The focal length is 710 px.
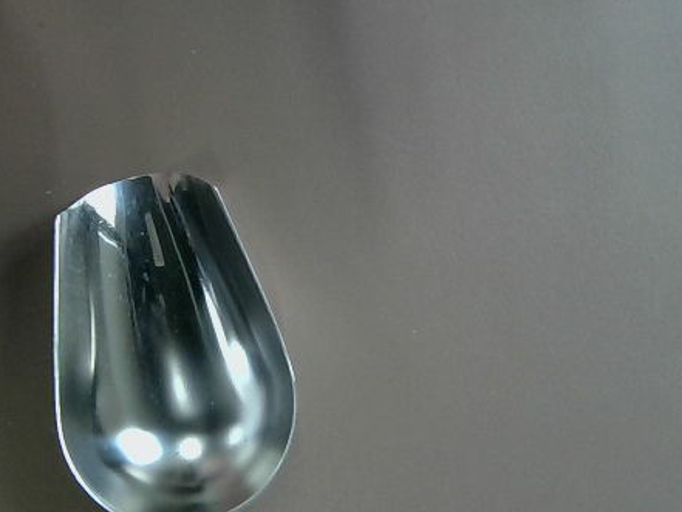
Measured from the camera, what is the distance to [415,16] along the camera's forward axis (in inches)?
13.05

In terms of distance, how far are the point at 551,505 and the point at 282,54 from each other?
0.250 meters

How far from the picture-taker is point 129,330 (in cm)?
30.1

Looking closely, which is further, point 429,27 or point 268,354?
point 429,27

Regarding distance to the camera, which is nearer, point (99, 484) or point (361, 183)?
point (99, 484)

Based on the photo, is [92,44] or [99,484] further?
[92,44]

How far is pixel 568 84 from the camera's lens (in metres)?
0.342

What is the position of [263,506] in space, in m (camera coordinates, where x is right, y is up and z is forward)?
(-0.037, -0.119, 0.335)

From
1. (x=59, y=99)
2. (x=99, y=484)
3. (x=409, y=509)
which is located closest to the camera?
(x=99, y=484)

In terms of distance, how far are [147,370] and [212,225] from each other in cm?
6.8

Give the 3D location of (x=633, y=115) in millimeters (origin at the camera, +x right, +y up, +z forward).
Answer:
(136, 66, 347)

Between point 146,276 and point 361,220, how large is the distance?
0.332 feet

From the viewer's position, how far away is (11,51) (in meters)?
0.310

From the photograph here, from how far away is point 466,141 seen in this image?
338mm

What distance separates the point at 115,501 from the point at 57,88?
0.594 ft

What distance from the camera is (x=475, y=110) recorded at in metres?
0.337

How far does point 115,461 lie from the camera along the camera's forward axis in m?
0.293

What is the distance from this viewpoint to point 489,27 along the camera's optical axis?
0.336m

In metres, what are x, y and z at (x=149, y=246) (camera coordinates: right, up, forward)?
(-0.083, 0.004, 0.306)

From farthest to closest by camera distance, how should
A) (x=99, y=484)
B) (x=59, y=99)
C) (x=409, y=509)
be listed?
(x=409, y=509), (x=59, y=99), (x=99, y=484)

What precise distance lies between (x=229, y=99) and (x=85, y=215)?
8.3 centimetres

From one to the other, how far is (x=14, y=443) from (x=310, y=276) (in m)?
0.157

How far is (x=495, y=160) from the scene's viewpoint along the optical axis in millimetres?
340
